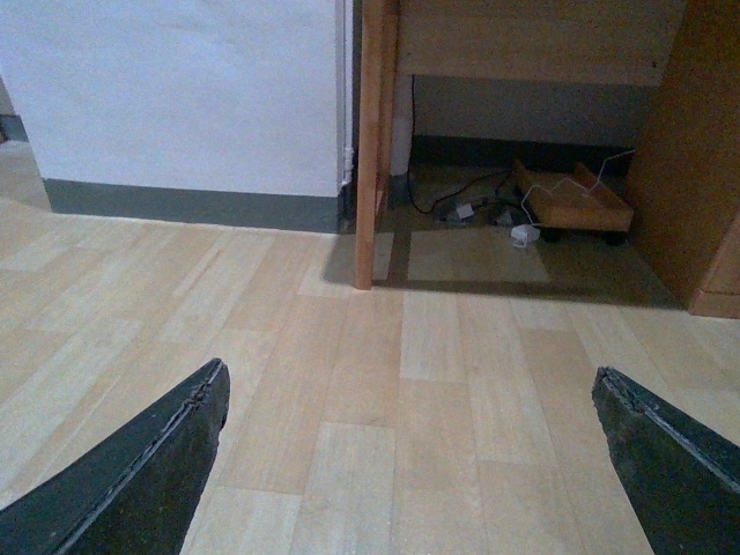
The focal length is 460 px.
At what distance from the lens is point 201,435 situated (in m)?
0.086

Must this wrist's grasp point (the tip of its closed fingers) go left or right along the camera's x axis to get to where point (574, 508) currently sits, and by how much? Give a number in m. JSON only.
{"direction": "right", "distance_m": 0.273}

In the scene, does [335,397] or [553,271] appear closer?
[335,397]

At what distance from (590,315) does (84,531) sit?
3.622 feet

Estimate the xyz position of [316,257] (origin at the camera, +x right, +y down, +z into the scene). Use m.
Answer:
(-0.137, -0.069, 1.189)

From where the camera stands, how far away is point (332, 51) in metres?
0.941

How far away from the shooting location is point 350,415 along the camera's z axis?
765mm

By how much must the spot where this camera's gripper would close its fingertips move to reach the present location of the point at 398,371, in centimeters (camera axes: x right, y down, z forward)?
(4.4, 14.1, 75.5)

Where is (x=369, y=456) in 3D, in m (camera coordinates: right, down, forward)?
(0.000, 0.261, 0.698)

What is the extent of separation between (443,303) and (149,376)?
619mm

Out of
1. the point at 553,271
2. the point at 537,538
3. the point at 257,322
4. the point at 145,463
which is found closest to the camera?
the point at 145,463

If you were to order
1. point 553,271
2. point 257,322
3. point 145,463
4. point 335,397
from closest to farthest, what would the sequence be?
1. point 145,463
2. point 335,397
3. point 257,322
4. point 553,271

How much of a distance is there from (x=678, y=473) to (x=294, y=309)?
96.1 cm

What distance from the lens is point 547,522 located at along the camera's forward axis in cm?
61.3

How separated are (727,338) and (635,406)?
1.139m

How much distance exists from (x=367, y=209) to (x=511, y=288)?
419mm

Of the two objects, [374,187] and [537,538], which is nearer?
[537,538]

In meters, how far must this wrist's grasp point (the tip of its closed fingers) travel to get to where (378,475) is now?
0.623

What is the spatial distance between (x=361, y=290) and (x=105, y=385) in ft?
1.791

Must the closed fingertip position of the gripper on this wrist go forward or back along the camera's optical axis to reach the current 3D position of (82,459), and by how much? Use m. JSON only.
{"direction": "back", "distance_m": 0.034}

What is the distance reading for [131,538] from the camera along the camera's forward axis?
6.8 cm

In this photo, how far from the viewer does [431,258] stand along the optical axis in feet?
3.990

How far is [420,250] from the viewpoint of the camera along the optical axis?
124.9cm

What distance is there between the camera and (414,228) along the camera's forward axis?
1.348 metres

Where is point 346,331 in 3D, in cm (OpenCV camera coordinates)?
(-4.8, 9.7, 95.3)

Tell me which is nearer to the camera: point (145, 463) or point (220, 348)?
point (145, 463)

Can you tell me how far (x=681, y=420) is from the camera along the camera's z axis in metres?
0.080
